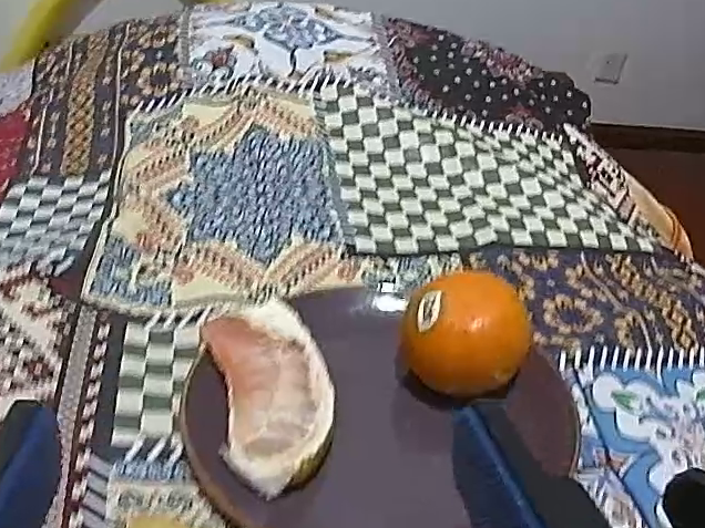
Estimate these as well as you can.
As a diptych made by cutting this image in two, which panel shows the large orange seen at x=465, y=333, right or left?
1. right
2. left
1
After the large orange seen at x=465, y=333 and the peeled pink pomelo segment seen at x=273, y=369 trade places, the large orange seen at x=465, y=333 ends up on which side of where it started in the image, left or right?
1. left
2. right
1
